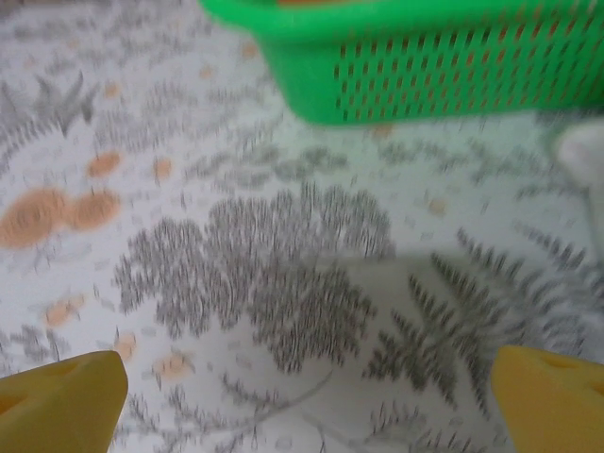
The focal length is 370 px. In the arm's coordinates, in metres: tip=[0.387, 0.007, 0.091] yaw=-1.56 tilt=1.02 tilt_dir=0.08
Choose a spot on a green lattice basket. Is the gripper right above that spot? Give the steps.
Green lattice basket: pixel (425, 65)
Going straight down, the gripper lands at: (329, 407)
Gap right in the image ≈ 0.059 m
Gap up in the image ≈ 0.145 m
Image right, in the arm's axes = (cos(yaw), sin(yaw)) = (cos(-1.56), sin(-1.56)) = (0.011, -1.000)
Image up, in the arm's axes = (-sin(yaw), cos(yaw)) = (1.000, 0.011)
Move = gap right × image right + gap up × image up = 0.059 × (0.011, -1.000) + 0.145 × (1.000, 0.011) = (0.146, -0.057) m
New position = tip + move = (0.387, 0.007) + (0.146, -0.057) = (0.533, -0.050) m
Length of the move = √(0.146² + (-0.057)²) = 0.157 m
Lined up (within 0.02 m)? 0.157 ≥ 0.02, so no
